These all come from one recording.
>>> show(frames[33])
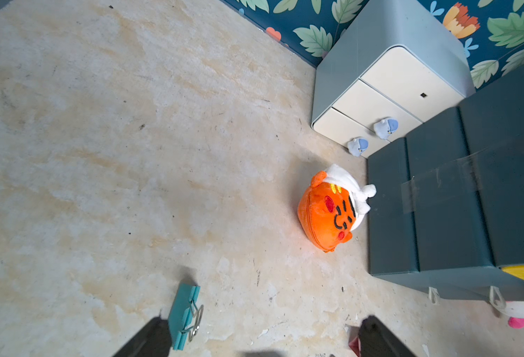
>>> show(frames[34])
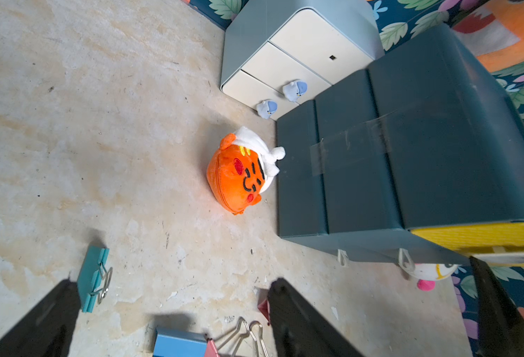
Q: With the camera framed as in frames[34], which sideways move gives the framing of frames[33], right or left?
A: left
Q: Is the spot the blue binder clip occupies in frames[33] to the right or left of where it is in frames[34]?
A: right
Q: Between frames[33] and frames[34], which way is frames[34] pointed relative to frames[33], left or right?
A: right
